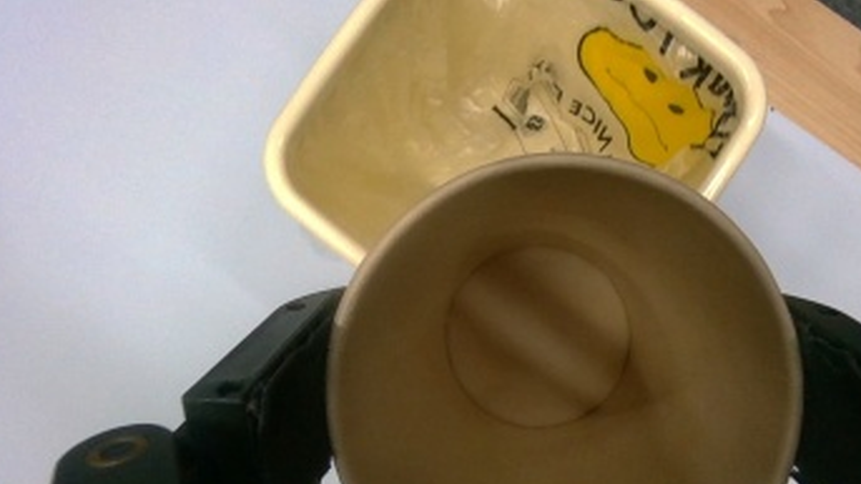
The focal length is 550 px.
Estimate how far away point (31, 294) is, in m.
0.35
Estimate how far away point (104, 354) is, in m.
0.35
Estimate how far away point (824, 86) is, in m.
0.39
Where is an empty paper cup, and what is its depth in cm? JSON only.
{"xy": [566, 374], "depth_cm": 15.7}
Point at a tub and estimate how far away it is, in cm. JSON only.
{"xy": [405, 111], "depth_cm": 29.5}
